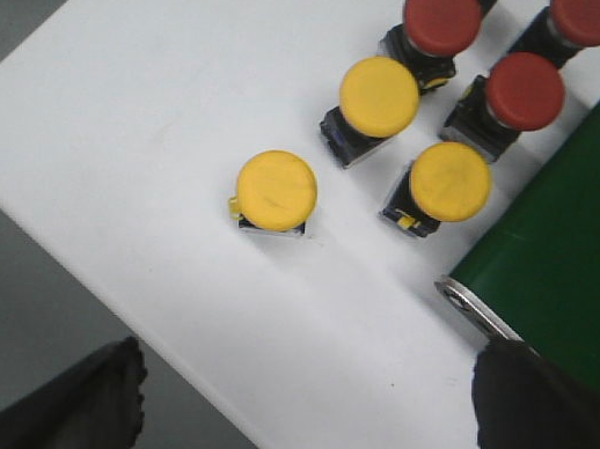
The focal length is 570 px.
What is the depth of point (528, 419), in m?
0.095
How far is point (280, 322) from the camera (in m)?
0.327
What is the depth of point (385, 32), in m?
0.348
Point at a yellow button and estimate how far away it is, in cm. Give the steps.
Pixel: (379, 94)
Edge pixels: (379, 57), (379, 137)
Apparent size = 137 - 57 = 80 px
Real size ≈ 3.8 cm
Depth = focal length × real size / apparent size = 570 × 3.8 / 80 = 27.1 cm
